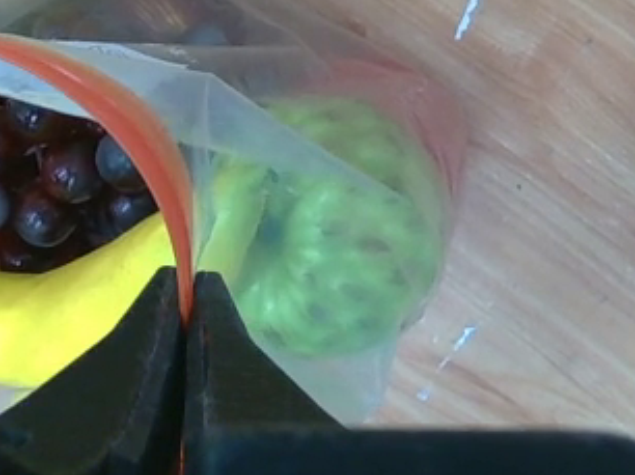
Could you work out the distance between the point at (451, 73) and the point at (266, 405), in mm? 286 millimetres
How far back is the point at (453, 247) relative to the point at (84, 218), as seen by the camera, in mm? 108 millimetres
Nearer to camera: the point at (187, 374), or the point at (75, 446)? the point at (75, 446)
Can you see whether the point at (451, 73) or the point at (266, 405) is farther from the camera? the point at (451, 73)
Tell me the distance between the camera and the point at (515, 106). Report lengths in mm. 353 millimetres
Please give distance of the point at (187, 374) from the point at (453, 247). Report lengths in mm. 272 millimetres
